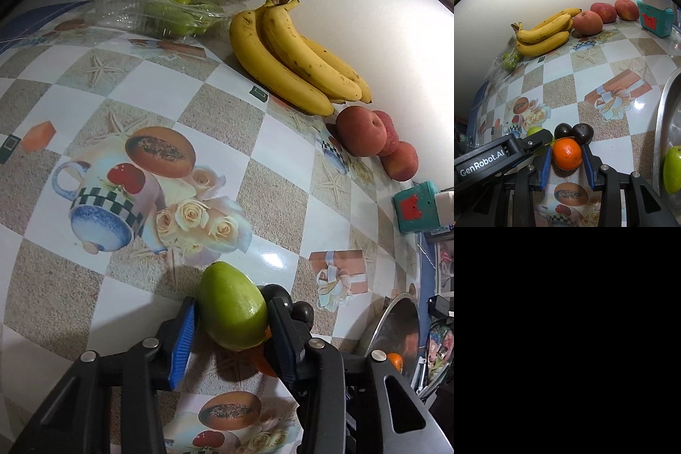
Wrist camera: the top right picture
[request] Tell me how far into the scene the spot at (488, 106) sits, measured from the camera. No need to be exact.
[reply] Roughly 0.31 m.
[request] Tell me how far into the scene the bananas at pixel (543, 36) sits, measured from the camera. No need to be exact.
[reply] Roughly 0.21 m.
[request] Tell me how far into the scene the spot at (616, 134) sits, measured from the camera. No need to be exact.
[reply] Roughly 0.12 m.
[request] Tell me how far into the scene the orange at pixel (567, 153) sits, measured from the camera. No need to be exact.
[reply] Roughly 0.11 m.
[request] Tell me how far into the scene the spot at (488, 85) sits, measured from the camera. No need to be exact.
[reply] Roughly 0.41 m.
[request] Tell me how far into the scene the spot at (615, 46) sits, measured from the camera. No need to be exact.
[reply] Roughly 0.16 m.
